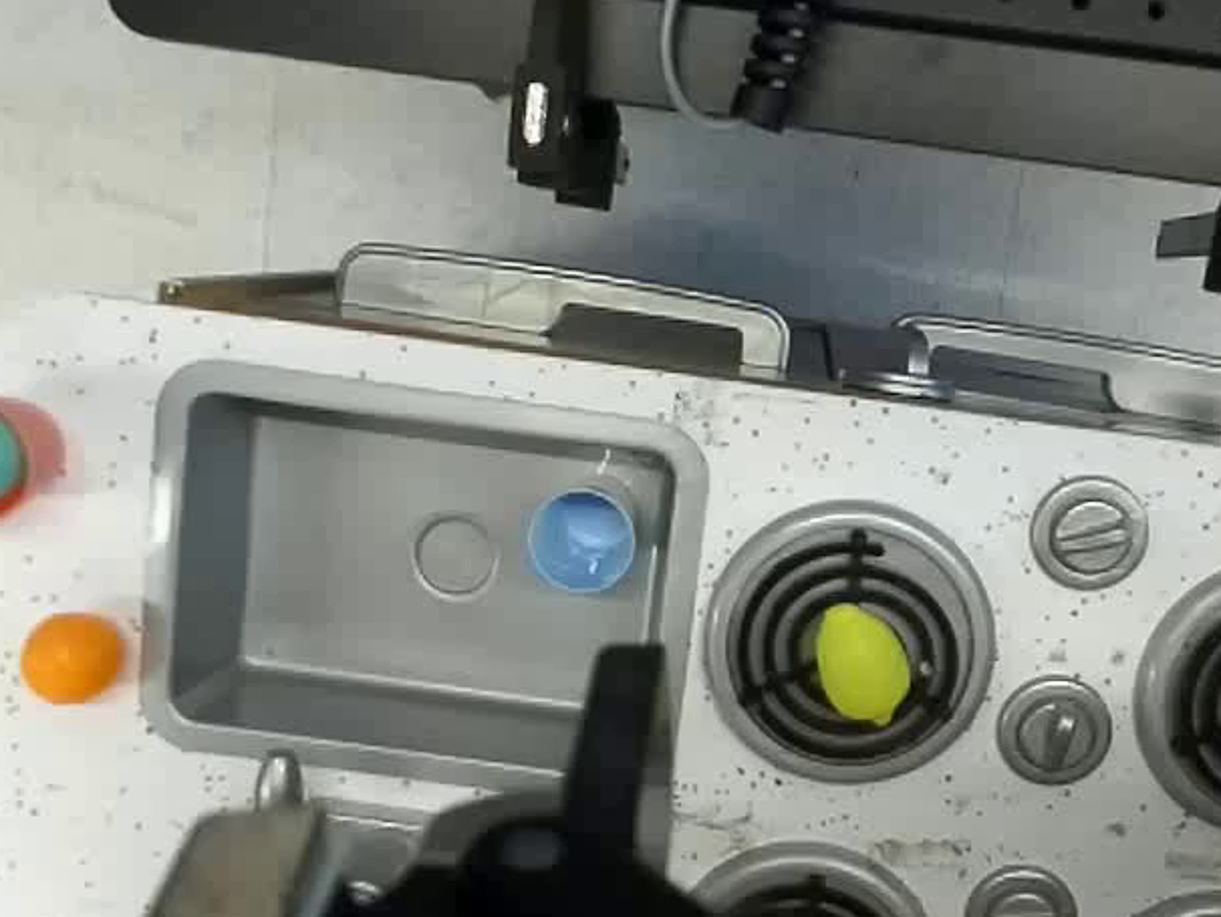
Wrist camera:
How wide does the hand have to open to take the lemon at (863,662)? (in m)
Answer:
Something like 0.047 metres.
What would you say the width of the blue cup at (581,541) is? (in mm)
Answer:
Just about 48 millimetres.
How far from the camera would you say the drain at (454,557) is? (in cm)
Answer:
It's 73.9 centimetres away.
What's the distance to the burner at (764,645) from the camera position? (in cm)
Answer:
Around 67.0 centimetres.
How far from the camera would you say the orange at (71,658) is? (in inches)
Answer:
Looks like 25.7 inches.
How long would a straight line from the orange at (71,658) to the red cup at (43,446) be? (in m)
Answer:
Somewhere around 0.099 metres.
